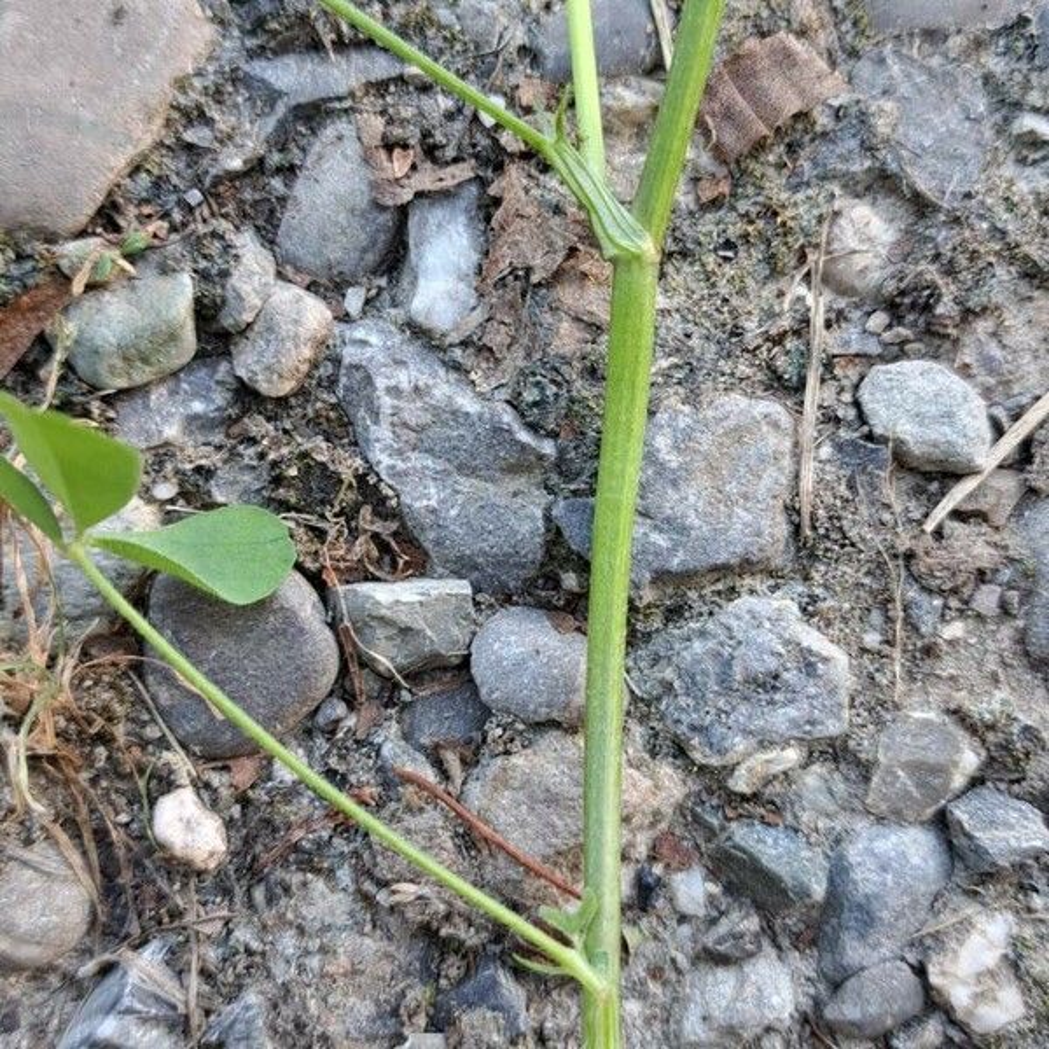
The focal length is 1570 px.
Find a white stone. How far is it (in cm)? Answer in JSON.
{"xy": [979, 976], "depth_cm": 15.2}
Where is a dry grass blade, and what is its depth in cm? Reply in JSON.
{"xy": [812, 392], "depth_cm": 17.0}
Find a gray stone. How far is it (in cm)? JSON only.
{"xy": [448, 458], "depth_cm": 16.8}
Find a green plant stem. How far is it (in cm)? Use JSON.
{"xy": [333, 794], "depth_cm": 14.2}
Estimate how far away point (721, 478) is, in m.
0.167
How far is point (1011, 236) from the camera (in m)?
0.169
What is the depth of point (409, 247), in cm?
17.1
